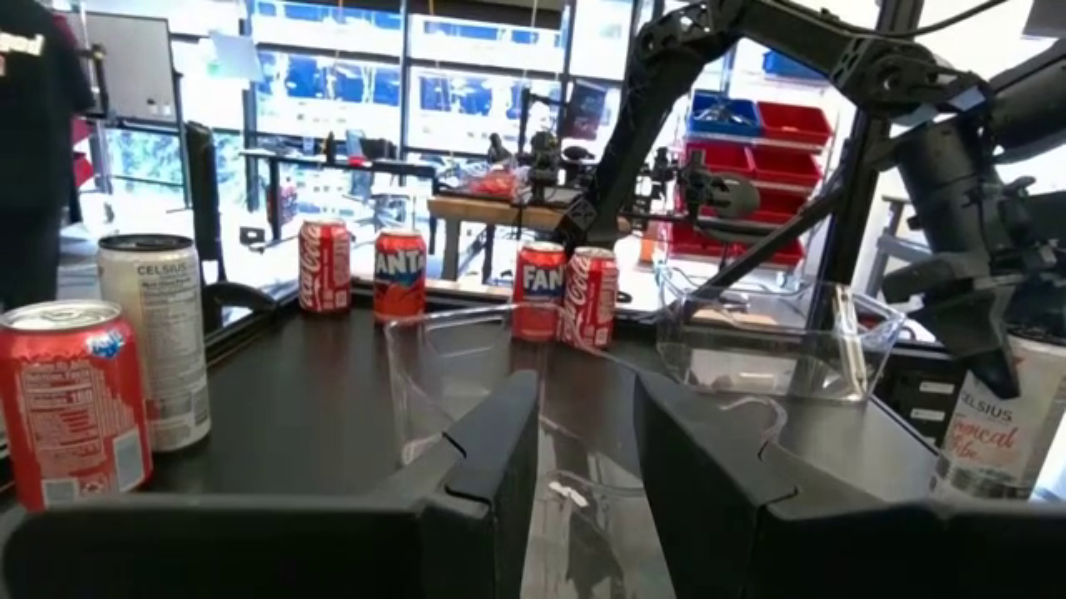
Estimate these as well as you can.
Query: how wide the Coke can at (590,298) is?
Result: 6.3cm
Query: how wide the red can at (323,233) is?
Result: 6.1cm
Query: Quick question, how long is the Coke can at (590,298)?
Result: 12.5cm
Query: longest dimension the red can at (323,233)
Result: 12.4cm
